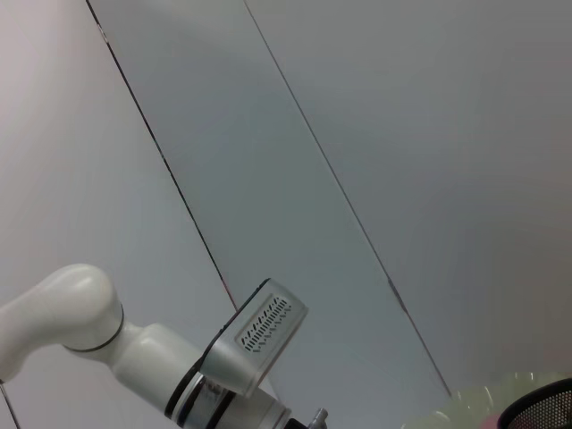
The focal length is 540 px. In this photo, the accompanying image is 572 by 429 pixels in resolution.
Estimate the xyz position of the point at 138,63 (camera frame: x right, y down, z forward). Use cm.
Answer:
(-28.9, -28.9, 102.8)

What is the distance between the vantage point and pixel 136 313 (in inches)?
37.06

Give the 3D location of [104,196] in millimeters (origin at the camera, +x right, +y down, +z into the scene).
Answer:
(-341, -36, 986)

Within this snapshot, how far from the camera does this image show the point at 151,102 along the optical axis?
40.88 inches

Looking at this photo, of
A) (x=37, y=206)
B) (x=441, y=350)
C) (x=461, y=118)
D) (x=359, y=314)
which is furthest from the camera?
(x=37, y=206)

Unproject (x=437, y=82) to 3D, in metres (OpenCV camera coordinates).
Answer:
(0.155, -0.143, 0.581)

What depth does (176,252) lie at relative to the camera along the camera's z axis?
3.334 ft

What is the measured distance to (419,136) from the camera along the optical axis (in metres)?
0.616

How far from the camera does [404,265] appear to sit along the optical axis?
27.21 inches

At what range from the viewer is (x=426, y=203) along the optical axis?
636 mm

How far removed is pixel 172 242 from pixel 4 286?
0.284 metres

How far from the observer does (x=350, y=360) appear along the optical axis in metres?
0.826

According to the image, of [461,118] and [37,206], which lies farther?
[37,206]

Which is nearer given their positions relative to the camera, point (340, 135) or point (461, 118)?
point (461, 118)

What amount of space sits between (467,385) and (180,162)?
63.9cm

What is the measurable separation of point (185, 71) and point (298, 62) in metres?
0.281

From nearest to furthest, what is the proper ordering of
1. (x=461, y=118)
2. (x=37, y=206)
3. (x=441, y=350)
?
(x=461, y=118), (x=441, y=350), (x=37, y=206)

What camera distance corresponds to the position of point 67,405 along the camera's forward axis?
0.843 m

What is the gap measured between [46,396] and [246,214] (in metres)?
0.416

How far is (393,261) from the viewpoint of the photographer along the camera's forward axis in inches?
27.64

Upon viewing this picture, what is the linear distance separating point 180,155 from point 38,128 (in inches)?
9.79

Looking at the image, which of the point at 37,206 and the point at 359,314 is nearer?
the point at 359,314

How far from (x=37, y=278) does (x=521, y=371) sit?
72.7cm
